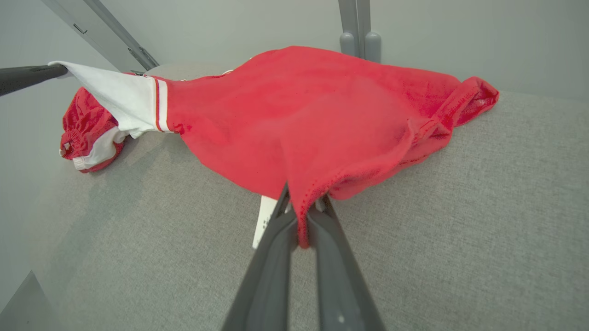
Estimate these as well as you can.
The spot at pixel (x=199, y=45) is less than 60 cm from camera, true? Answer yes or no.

no

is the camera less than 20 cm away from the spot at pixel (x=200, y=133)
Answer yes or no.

no

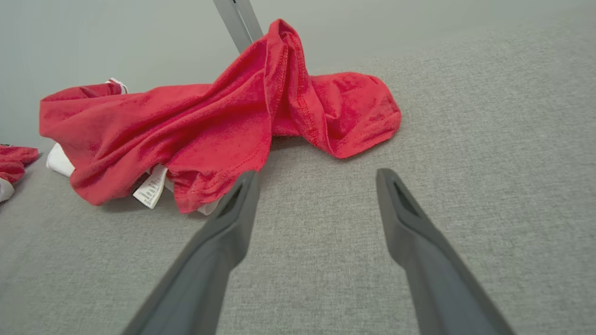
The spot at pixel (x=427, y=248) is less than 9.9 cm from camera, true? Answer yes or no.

yes

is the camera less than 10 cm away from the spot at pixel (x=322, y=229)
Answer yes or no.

no

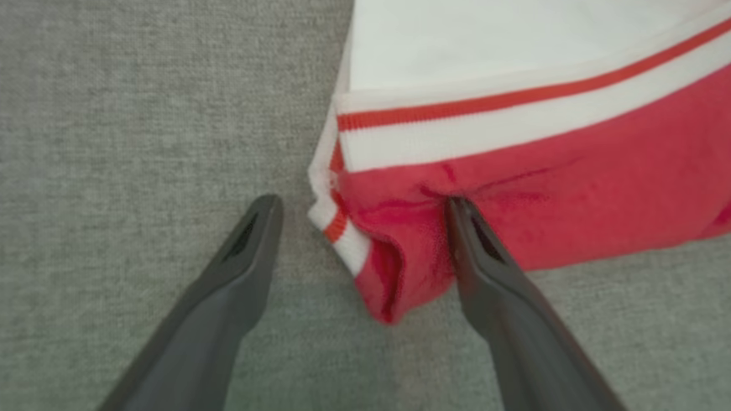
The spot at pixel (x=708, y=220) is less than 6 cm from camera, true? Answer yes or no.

no

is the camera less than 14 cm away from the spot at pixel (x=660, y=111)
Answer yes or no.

yes

